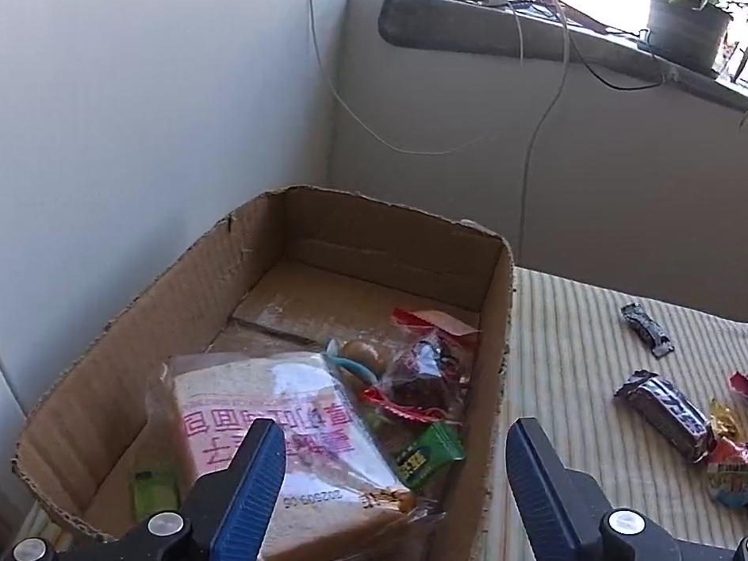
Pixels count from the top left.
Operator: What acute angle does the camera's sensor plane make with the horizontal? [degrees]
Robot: 55°
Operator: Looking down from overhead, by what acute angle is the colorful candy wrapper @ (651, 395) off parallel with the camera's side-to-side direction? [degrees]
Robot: 56°
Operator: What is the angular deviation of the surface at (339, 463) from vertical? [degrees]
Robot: 74°
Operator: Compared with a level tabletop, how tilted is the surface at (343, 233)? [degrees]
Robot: 87°
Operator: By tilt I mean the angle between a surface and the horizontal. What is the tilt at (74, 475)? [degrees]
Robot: 84°
